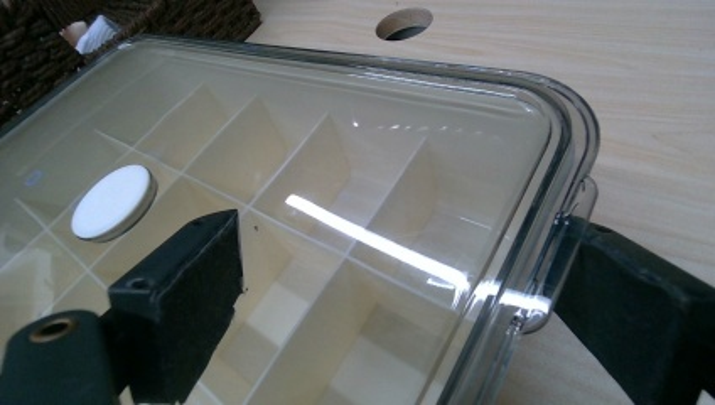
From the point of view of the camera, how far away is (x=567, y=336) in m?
0.15

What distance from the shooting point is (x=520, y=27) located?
266mm

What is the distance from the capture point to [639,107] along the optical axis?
0.20m

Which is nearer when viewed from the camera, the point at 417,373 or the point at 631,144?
the point at 417,373

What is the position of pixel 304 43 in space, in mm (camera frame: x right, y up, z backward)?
(-51, 153, -350)

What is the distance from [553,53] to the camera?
241 millimetres

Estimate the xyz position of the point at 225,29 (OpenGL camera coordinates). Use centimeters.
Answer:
(-13.1, 17.1, -36.1)

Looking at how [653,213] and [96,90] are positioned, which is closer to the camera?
[653,213]

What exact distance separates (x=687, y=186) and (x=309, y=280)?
0.18 m

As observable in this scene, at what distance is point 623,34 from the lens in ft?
0.76

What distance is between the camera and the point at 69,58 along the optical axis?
0.27m

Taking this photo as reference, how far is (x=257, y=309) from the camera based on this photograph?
0.20m

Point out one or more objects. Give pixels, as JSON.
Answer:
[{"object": "side latch", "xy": [540, 311]}]

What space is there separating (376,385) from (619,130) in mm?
180

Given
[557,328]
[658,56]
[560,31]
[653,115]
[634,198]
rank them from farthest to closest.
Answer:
[560,31] → [658,56] → [653,115] → [634,198] → [557,328]

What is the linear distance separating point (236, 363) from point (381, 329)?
0.07 meters

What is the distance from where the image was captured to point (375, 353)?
16.6cm

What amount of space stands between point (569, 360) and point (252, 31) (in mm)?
399
